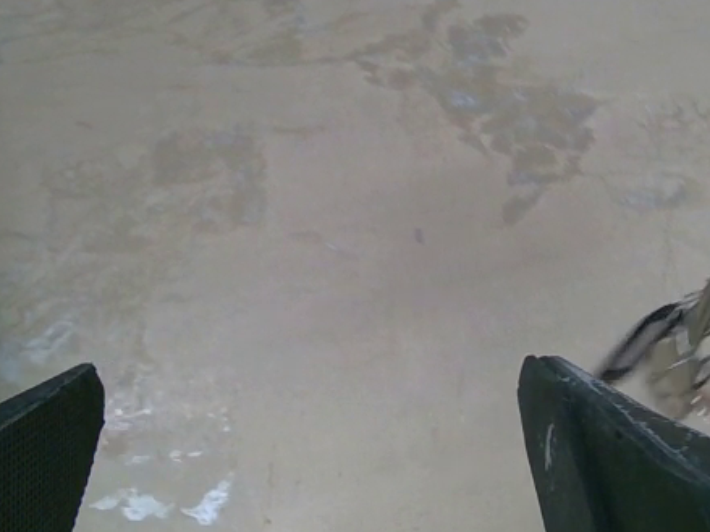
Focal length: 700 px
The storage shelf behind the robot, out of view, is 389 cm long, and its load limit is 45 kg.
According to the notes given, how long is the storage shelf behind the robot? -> The storage shelf is 389 cm long.
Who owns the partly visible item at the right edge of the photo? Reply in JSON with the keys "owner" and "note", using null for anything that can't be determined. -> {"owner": null, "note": "The photo can't show who owns the item."}
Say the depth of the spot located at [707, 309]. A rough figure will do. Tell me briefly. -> The depth is 40 centimeters.
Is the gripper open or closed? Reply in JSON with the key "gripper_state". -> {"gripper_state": "open"}
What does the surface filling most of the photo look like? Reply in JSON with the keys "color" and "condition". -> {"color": "greyish beige", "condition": "worn, with patchy marks"}
